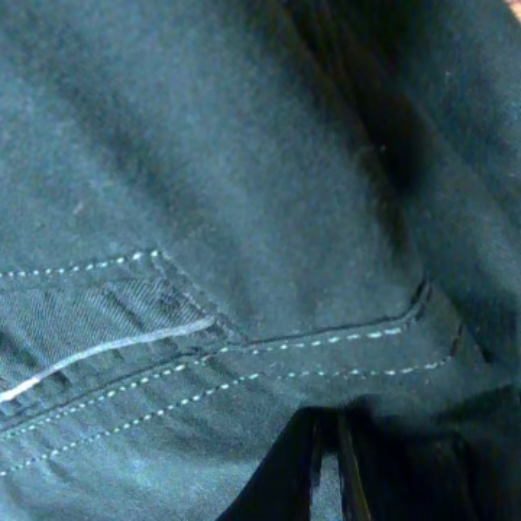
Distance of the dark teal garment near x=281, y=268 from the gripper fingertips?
0.036 meters

